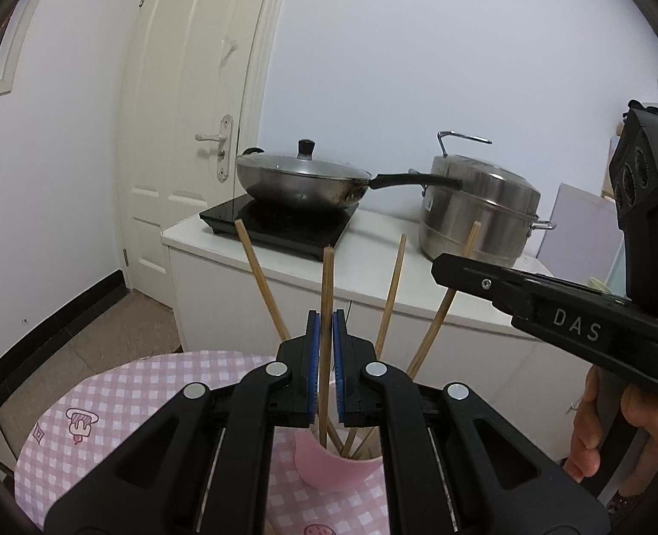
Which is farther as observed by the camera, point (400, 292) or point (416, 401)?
point (400, 292)

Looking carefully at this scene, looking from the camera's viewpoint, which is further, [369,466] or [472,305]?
[472,305]

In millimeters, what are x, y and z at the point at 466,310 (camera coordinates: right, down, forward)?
(232, 75, 401)

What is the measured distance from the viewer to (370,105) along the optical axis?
68.8 centimetres

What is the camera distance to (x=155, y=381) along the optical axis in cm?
25.7

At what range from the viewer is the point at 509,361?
15.59 inches

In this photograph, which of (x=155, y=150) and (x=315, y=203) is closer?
(x=315, y=203)

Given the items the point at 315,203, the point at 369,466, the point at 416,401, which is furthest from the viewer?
the point at 315,203

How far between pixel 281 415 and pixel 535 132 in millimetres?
982

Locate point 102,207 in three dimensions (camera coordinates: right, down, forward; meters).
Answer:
(-1.281, -0.311, 1.053)

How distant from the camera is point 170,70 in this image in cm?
73.6

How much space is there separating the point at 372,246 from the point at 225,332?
0.369 metres

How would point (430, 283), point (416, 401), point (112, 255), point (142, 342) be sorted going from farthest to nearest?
point (112, 255), point (142, 342), point (430, 283), point (416, 401)

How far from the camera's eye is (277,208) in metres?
0.555

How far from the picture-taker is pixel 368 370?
3.03 inches

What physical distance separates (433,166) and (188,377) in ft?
1.981

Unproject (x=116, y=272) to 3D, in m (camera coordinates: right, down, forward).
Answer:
(-1.331, 0.058, 1.264)

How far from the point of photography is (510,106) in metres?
0.571

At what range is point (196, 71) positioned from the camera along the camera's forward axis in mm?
726

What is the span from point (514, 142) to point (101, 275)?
2.094 metres

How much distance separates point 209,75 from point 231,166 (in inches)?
15.39

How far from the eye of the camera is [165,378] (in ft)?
0.875

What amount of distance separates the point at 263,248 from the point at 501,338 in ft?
1.519
